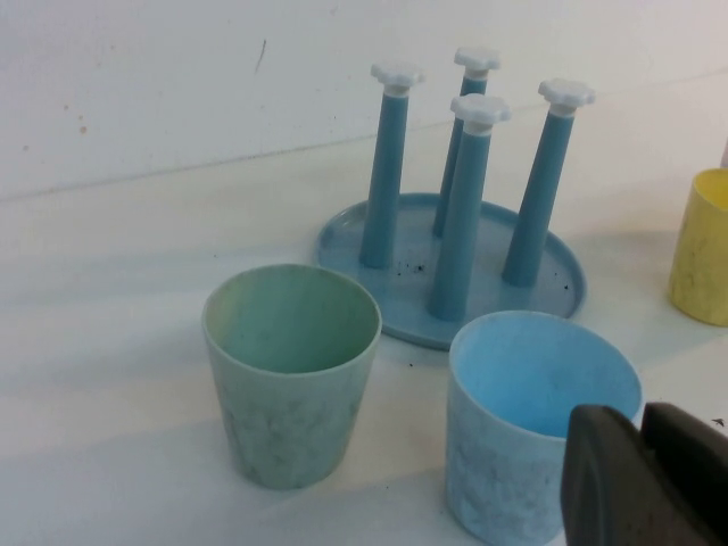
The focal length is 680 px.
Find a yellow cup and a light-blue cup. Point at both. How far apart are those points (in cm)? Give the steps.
Yellow cup: pixel (698, 279), depth ≈ 45.2 cm
Light-blue cup: pixel (524, 366), depth ≈ 31.4 cm
Difference across the image ≈ 15.1 cm
Depth difference = 45.2 − 31.4 = 13.8 cm
Straight-line distance = √(difference across the image² + depth difference²) = √(15.1² + 13.8²) = 20.5 cm
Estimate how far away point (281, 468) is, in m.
0.312
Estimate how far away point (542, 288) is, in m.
0.481
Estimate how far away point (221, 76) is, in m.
0.555
